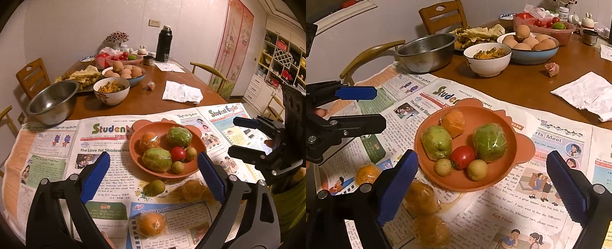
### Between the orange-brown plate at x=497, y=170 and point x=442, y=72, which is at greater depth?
Point x=442, y=72, it's more distant.

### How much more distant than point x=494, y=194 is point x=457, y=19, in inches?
Point x=457, y=19 is farther by 38.9 inches.

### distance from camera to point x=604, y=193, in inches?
Looks like 2.3 inches.

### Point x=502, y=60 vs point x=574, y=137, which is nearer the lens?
Point x=574, y=137, it seems.

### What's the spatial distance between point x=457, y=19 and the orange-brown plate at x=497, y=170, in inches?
51.5 inches

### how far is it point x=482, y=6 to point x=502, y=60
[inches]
Looks like 41.6 inches.

